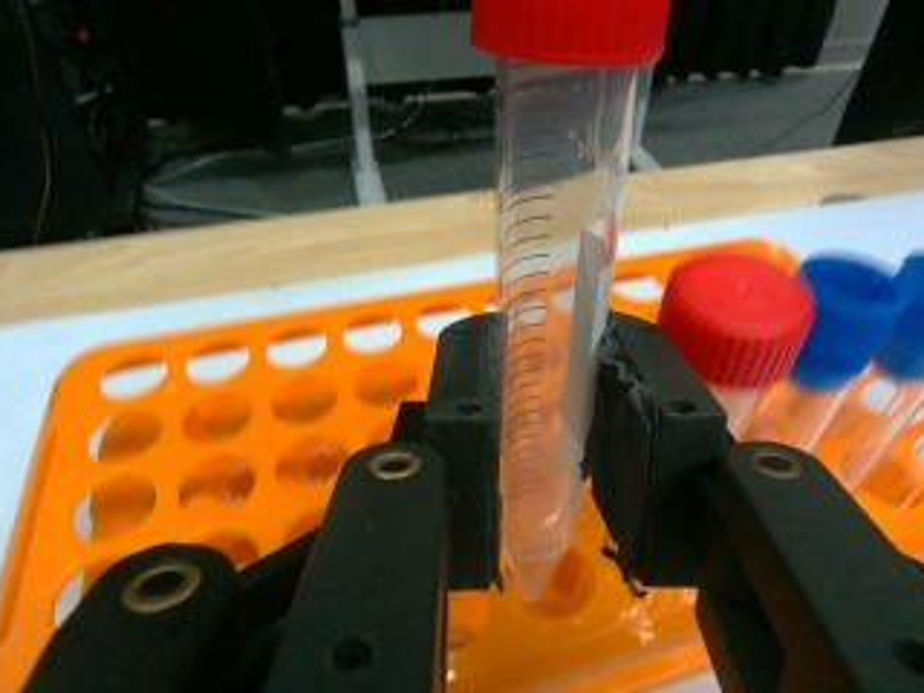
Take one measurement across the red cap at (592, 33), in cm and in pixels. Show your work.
Physical span ~ 1.9 cm
Endpoints: (472, 33), (665, 33)
Span in the image = 665 - 472 = 193 px
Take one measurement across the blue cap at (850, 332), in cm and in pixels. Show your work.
Physical span ~ 2.0 cm
Endpoints: (846, 382), (856, 261)
Span in the image = sqrt((856 - 846)**2 + (382 - 261)**2) = 121 px
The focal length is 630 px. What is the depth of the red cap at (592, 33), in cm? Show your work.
Distance from the camera = focal length * physical span / span in the image = 630 * 1.9 / 193 = 6.2 cm
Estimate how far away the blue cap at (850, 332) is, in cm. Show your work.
Distance from the camera = focal length * physical span / span in the image = 630 * 2.0 / 121 = 10.4 cm
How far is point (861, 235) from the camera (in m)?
0.333
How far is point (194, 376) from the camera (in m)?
0.181
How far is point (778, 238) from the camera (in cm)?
32.9
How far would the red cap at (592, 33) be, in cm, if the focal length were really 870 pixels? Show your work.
Distance from the camera = focal length * physical span / span in the image = 870 * 1.9 / 193 = 8.6 cm
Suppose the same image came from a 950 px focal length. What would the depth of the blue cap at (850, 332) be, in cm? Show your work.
Distance from the camera = focal length * physical span / span in the image = 950 * 2.0 / 121 = 15.7 cm
